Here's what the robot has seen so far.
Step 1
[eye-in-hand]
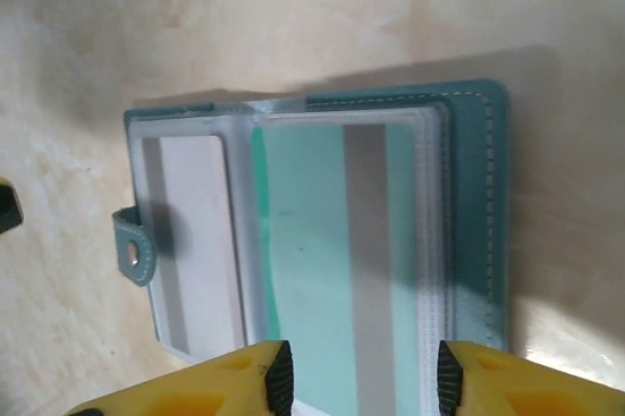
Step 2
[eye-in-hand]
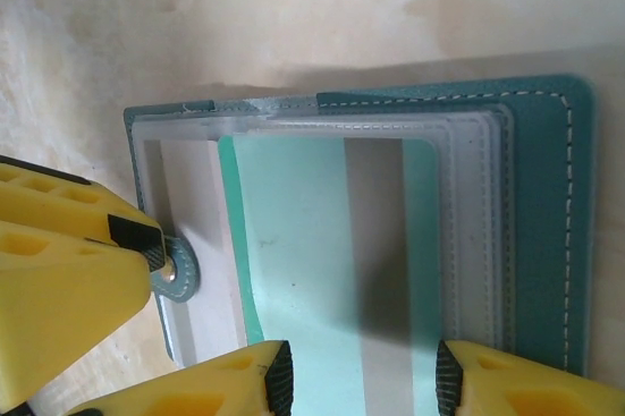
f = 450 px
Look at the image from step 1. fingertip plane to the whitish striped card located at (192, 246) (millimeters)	67
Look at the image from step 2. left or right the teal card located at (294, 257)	left
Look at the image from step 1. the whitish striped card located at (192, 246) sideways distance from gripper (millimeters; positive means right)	-62
